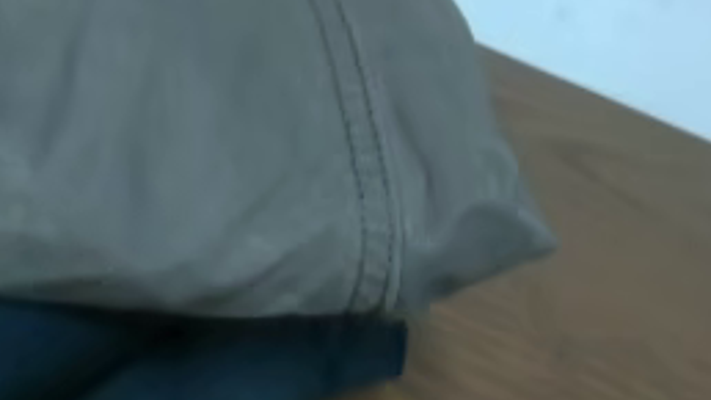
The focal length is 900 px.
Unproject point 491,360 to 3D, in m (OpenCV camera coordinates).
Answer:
(0.055, 0.064, 0.364)

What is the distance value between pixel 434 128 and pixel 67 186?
86mm

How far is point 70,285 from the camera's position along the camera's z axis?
18.1cm

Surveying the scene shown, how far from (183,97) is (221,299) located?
44mm

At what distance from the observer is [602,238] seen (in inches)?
18.18

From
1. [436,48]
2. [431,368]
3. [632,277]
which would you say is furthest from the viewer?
[632,277]

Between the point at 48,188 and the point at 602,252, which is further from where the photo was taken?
the point at 602,252

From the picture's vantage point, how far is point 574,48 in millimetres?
588

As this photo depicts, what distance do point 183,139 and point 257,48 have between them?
3.5cm

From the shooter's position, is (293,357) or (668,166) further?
(668,166)

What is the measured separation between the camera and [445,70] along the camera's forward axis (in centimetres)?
23.2

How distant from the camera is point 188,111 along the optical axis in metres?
0.19

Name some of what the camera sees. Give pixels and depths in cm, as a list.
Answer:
- worktop (690, 340): 41.9 cm

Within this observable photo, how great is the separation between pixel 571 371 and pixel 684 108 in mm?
288

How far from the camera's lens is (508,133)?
0.52m

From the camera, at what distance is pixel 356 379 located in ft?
1.03

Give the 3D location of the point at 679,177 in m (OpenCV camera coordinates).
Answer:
(0.200, -0.014, 0.546)

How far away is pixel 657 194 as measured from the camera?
0.52 m
